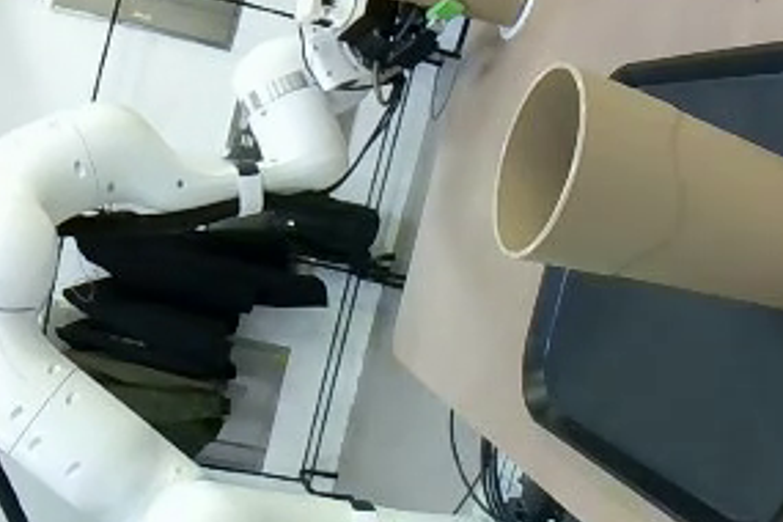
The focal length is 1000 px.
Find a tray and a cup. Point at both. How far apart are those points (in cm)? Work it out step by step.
Tray: pixel (696, 396), depth ≈ 54.9 cm
Cup: pixel (616, 182), depth ≈ 38.1 cm
Difference across the image ≈ 12.0 cm
Depth difference = 54.9 - 38.1 = 16.8 cm
Total distance = sqrt(difference across the image^2 + depth difference^2) = sqrt(12.0^2 + 16.8^2) = 20.6 cm
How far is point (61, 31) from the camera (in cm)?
398.4
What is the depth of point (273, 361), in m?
4.338
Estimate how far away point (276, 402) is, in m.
4.379
